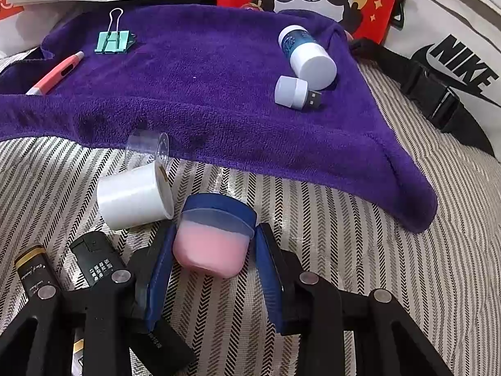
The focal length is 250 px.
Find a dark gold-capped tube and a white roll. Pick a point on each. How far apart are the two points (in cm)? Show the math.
Dark gold-capped tube: pixel (34, 270), depth ≈ 9.6 cm
White roll: pixel (133, 199), depth ≈ 10.7 cm
Difference in the image plane ≈ 6.9 cm
Depth difference = 10.7 − 9.6 = 1.1 cm
Straight-line distance = √(difference in the image plane² + depth difference²) = √(6.9² + 1.1²) = 7.0 cm
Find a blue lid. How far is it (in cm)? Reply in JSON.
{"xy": [219, 204], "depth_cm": 11.4}
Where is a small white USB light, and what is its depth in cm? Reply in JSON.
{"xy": [295, 92], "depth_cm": 17.0}
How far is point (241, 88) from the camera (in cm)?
19.9
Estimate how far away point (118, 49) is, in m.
0.24
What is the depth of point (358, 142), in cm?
11.9
